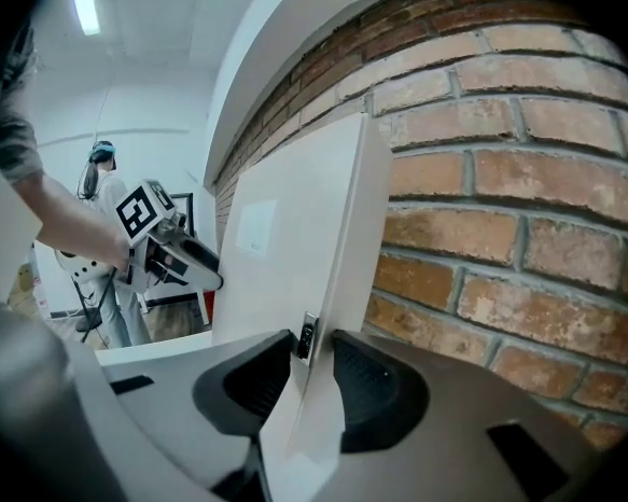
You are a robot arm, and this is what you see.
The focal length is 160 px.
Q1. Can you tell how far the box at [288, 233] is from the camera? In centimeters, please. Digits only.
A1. 12.8

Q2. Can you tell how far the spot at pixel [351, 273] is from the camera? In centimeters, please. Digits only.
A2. 11.0

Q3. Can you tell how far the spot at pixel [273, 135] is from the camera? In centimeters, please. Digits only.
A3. 43.1

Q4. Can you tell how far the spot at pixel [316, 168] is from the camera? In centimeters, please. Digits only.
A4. 12.1

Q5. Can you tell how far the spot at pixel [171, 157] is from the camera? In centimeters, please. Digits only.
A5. 144.7

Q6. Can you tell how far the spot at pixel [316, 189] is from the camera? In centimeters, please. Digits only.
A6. 11.8

